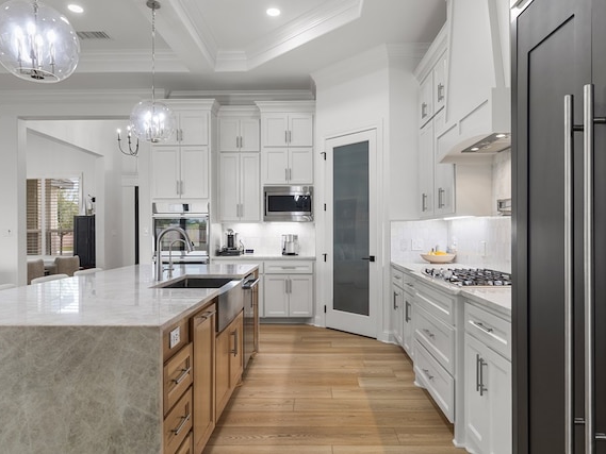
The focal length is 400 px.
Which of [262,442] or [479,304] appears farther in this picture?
[262,442]

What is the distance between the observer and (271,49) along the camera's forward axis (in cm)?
472

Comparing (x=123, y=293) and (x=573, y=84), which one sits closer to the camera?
(x=573, y=84)

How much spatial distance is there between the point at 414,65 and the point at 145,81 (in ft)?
11.6

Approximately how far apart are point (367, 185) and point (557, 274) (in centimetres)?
369

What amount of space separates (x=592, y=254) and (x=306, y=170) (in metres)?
4.74

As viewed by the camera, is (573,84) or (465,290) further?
(465,290)

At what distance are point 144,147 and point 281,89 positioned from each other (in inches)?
84.1

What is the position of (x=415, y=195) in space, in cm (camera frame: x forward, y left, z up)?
(449, -128, 36)

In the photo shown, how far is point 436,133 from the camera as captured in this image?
369cm

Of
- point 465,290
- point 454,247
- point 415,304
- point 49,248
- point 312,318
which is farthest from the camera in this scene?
point 49,248

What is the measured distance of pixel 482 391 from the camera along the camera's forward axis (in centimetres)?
202

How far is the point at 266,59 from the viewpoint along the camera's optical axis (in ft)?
15.7

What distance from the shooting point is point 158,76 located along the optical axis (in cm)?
523

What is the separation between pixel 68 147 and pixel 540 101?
9968 millimetres

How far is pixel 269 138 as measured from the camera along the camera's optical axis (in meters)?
5.49

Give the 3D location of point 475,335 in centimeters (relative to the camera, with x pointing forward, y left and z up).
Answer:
(210, -92, -58)

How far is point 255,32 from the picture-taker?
458cm

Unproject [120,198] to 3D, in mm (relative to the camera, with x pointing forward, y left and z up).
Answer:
(9590, 4354, 687)

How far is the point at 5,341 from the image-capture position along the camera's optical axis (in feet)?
4.98

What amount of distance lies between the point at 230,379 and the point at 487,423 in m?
1.64

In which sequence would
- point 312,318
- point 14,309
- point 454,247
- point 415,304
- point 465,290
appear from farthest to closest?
point 312,318 → point 454,247 → point 415,304 → point 465,290 → point 14,309

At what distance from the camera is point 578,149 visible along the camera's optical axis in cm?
91
